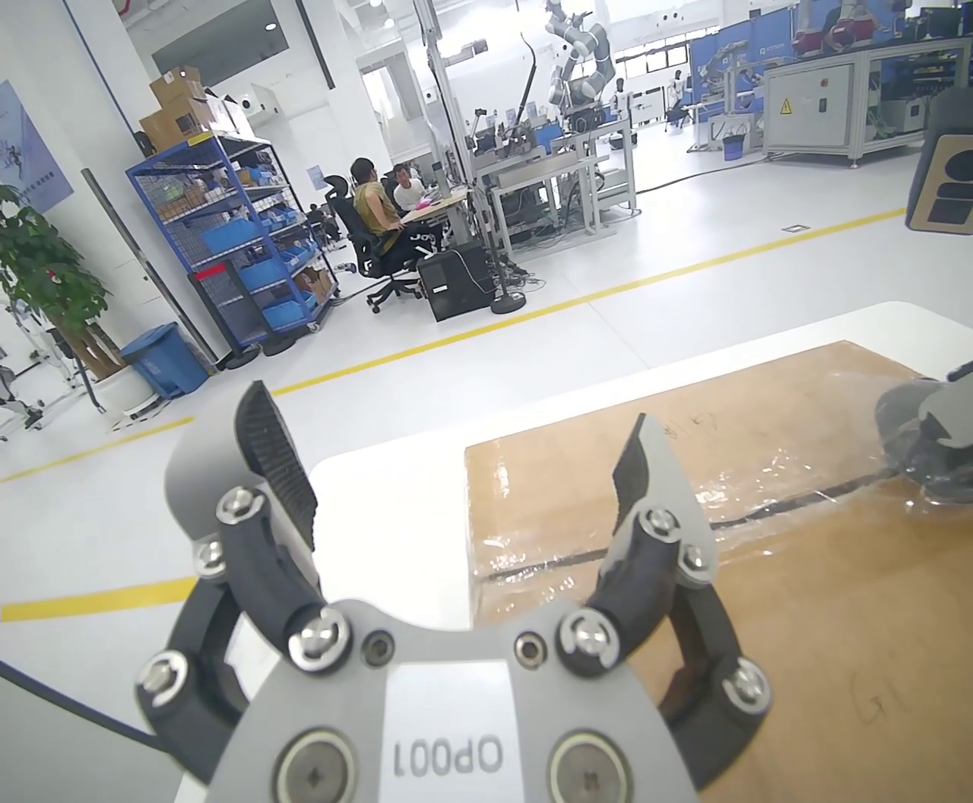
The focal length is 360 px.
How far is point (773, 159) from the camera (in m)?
3.553
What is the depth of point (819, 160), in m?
3.173
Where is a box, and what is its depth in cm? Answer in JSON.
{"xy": [173, 84], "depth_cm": 240.4}
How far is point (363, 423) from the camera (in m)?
1.916
